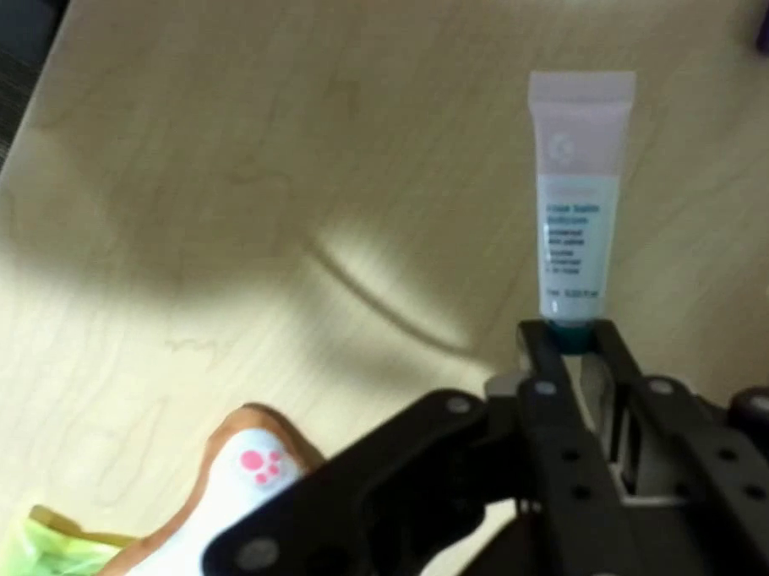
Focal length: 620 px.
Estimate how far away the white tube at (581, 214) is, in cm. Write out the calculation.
Real size ≈ 6.0 cm
Edges: (581, 73), (581, 321)
Size in pixels = 321 - 73 = 248 px
Distance from the camera = focal length * real size / size in pixels = 620 * 6.0 / 248 = 15.0 cm
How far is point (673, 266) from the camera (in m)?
0.281
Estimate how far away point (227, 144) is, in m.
0.242
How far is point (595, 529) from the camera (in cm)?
8.0
